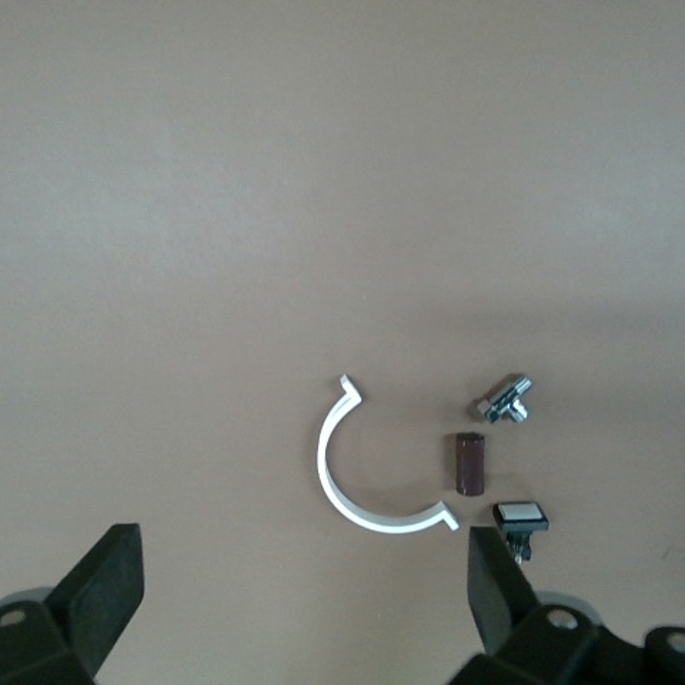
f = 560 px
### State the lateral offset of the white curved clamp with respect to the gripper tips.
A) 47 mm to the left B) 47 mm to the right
B

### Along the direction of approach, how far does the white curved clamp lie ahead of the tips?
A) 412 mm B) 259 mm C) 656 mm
A

